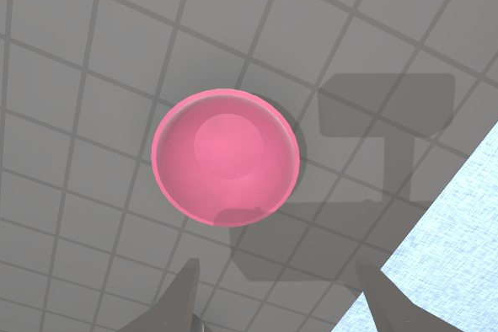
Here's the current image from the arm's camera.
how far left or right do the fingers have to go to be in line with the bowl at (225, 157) Left 3.0 cm
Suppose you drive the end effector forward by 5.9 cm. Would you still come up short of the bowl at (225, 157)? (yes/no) Yes
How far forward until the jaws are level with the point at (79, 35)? 13.0 cm
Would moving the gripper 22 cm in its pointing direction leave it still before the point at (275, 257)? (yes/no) No
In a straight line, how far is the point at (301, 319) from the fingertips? 22.5 cm
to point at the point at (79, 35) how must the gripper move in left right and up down Left 12.0 cm, up 7.6 cm
